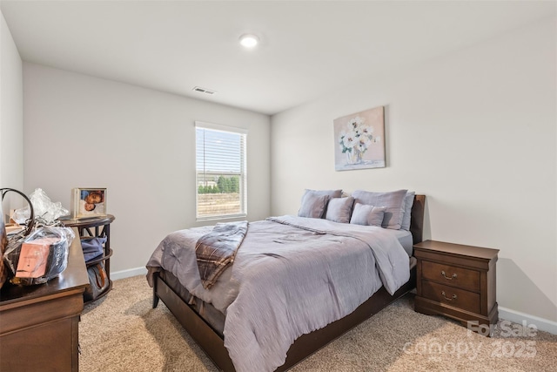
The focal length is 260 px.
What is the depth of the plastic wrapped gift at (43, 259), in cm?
80.7
